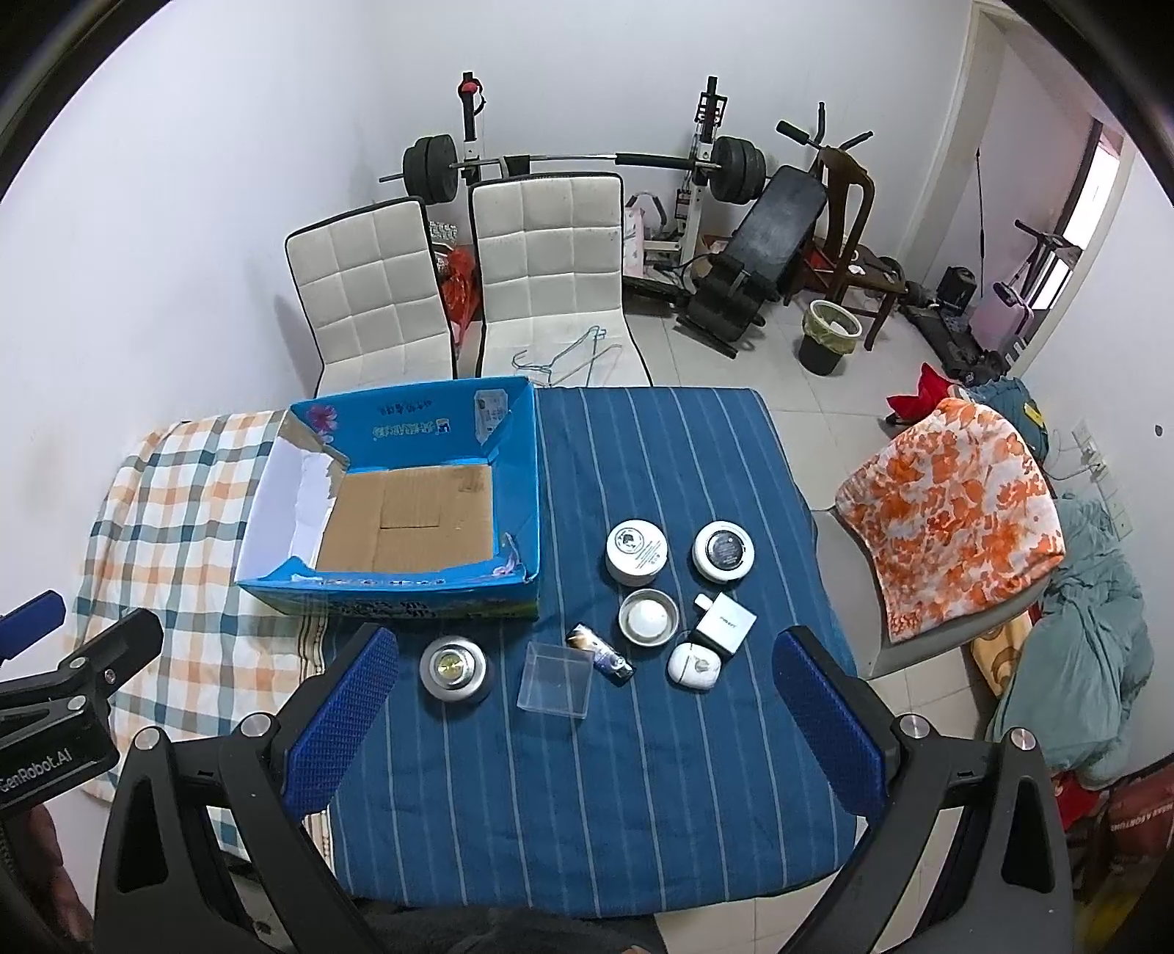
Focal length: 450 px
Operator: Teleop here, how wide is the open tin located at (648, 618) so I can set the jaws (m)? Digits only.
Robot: 0.064
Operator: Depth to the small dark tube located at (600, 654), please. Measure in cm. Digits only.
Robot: 44.6
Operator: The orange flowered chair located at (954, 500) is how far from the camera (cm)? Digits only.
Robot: 58.8
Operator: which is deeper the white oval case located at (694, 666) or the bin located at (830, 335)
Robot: bin
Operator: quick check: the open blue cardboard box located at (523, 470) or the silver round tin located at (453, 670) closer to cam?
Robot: silver round tin
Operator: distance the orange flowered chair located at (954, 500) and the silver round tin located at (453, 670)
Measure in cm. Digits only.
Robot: 81.2
